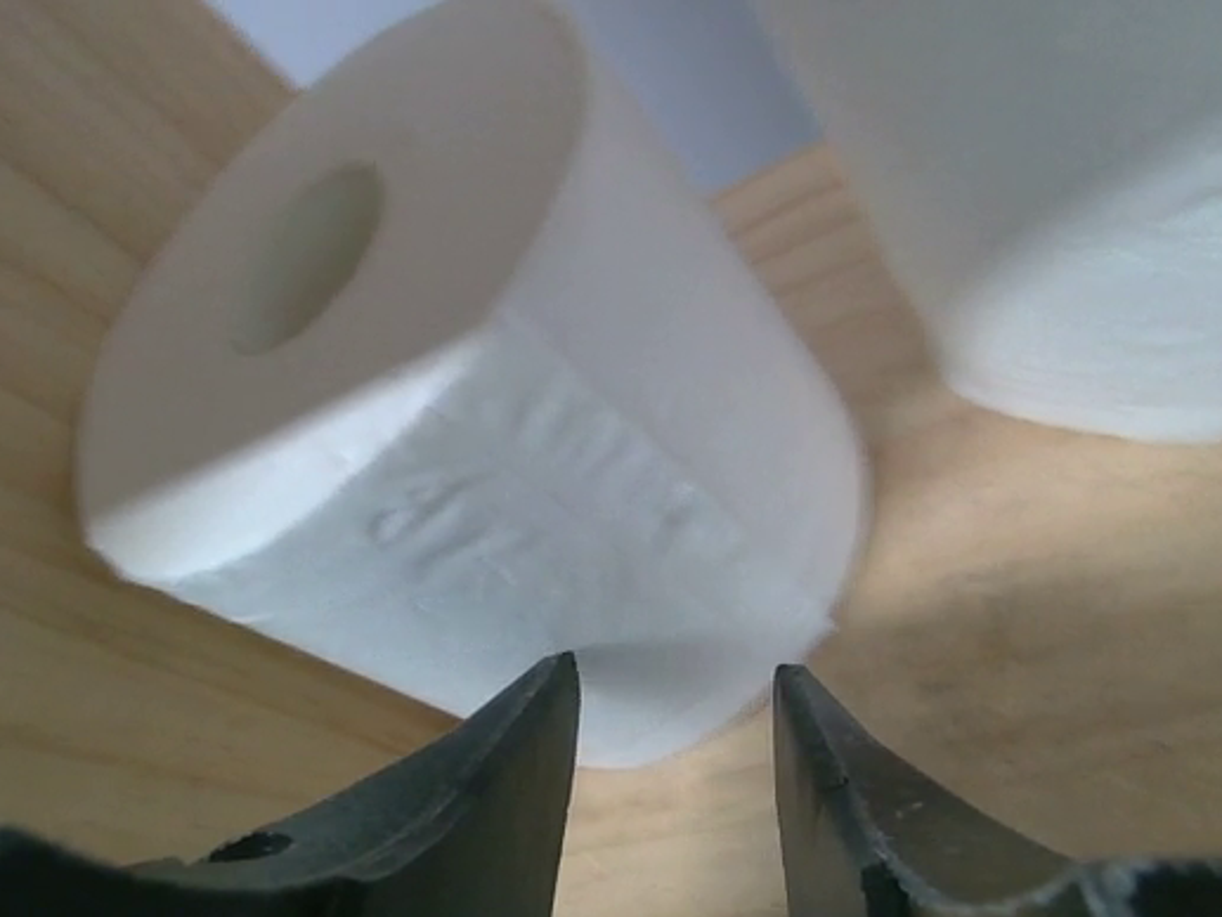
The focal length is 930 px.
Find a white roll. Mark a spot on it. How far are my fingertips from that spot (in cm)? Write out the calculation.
Where the fingertips would meet: at (673, 683), depth ≈ 14.9 cm
White roll: at (466, 402), depth ≈ 11.3 cm
Forward = object depth - fingertip depth = 11.3 - 14.9 = -3.6 cm
Right of the fingertips ≈ -2.4 cm
Down from the fingertips ≈ -3.8 cm
Total distance = sqrt(forward^2 + right^2 + down^2) = sqrt((-3.6)^2 + (-2.4)^2 + (-3.8)^2) = 5.8 cm
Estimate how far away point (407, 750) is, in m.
0.21
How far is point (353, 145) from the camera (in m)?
0.15
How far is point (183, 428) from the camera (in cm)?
13.4
